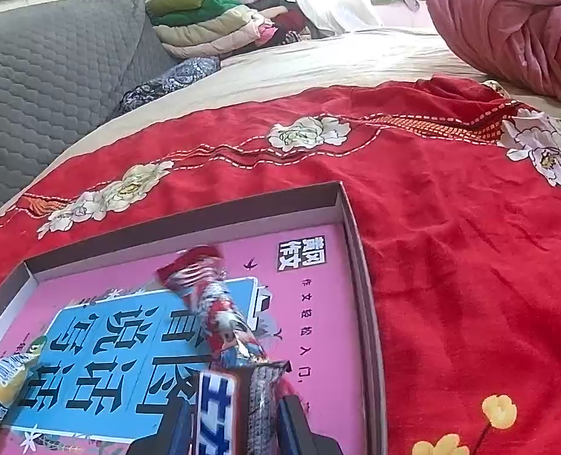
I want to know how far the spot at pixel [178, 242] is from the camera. about 10.9 in
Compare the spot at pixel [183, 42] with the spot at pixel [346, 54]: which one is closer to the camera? the spot at pixel [346, 54]
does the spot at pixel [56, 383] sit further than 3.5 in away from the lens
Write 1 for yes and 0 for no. 1
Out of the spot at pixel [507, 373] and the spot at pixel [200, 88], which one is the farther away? the spot at pixel [200, 88]
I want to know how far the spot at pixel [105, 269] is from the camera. about 11.3 in
